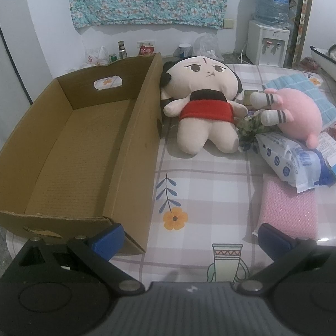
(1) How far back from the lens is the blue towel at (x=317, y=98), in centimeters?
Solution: About 31.6cm
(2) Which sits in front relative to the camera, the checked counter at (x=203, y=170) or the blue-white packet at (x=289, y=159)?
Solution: The blue-white packet
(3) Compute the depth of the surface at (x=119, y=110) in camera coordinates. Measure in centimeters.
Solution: About 46.9cm
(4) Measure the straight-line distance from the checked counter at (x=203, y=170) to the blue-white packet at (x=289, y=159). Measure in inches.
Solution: About 5.3in
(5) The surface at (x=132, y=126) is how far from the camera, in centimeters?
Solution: About 24.0cm
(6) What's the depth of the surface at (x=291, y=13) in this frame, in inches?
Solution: About 37.8in
